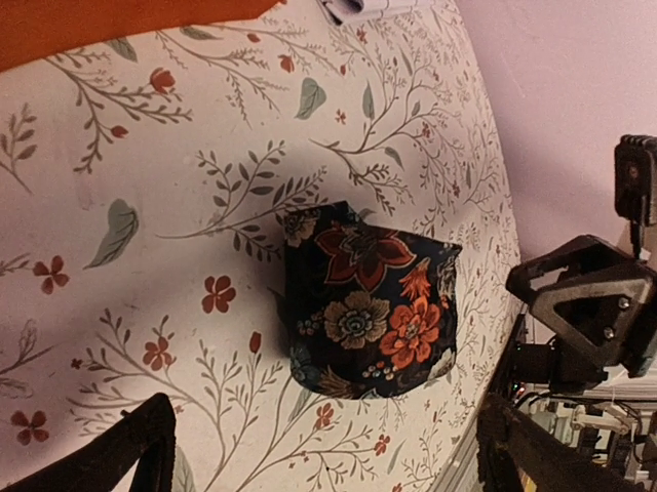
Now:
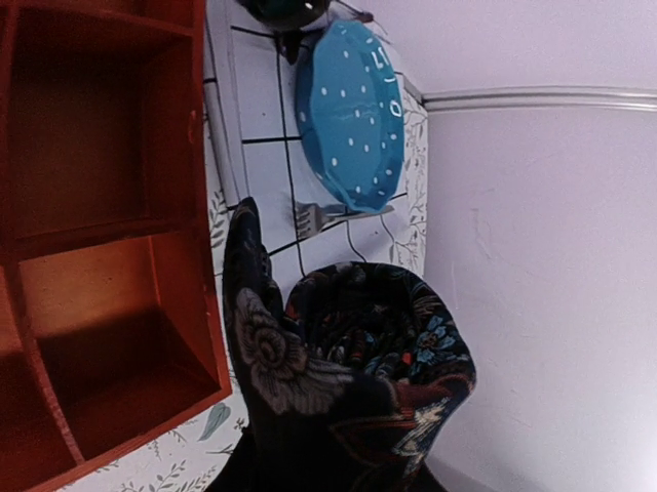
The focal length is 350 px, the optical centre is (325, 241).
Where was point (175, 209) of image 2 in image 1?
out of view
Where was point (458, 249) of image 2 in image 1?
[501, 39]
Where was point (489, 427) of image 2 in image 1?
[599, 219]
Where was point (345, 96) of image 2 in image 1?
out of view
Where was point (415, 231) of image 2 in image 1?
[452, 17]
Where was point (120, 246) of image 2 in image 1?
out of view
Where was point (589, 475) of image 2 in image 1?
out of view
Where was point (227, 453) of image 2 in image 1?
[336, 153]
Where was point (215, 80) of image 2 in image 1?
out of view
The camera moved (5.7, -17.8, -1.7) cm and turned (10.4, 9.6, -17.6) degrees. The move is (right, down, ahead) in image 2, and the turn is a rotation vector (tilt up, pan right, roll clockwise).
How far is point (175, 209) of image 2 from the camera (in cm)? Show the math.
Match in image 1: out of view, so can't triangulate
Estimated depth: about 15.4 cm
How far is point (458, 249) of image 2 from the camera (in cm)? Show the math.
Match in image 1: (501, 39)
Lens distortion: too large to triangulate
Estimated depth: about 61.2 cm
